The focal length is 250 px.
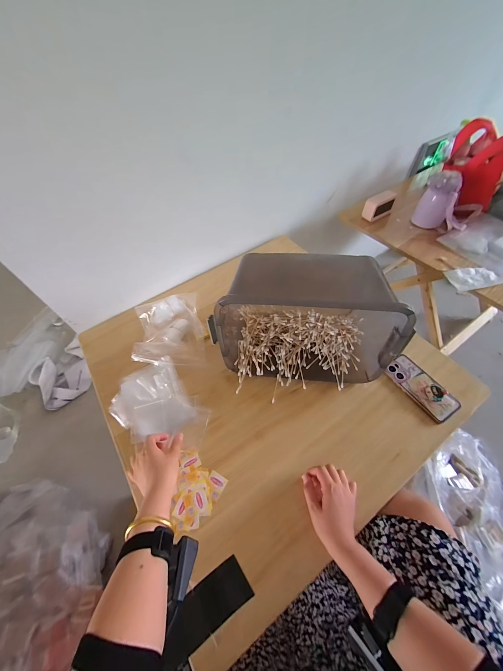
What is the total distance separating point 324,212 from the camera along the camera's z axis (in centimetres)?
102.1

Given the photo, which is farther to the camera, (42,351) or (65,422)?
(42,351)

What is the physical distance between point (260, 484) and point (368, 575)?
0.213 meters

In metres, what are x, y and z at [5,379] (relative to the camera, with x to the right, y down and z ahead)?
(-1.305, 0.233, 1.302)

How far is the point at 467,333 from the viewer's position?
1.244 metres

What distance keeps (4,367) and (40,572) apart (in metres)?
1.072

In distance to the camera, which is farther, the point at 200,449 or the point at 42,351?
the point at 42,351

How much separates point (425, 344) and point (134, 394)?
769mm

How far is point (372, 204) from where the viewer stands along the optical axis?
967 mm

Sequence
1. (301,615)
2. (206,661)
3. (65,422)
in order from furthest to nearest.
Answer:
(65,422) → (301,615) → (206,661)

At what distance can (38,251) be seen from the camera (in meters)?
0.598

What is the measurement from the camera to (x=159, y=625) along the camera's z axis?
0.262 metres

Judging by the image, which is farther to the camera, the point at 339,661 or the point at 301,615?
the point at 301,615

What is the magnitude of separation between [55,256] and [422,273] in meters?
1.300

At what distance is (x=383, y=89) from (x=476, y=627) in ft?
7.087

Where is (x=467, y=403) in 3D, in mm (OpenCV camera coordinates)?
(487, 154, 554)

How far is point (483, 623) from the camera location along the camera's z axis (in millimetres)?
329

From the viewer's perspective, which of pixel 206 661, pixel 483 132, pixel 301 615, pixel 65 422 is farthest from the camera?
pixel 65 422

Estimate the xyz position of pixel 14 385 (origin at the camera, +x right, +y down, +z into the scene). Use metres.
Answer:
(-1.244, 0.261, 1.287)

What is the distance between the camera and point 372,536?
1.545 ft

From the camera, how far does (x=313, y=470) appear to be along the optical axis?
476mm

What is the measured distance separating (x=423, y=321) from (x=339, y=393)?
2.993 ft

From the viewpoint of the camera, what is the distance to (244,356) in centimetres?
62.4
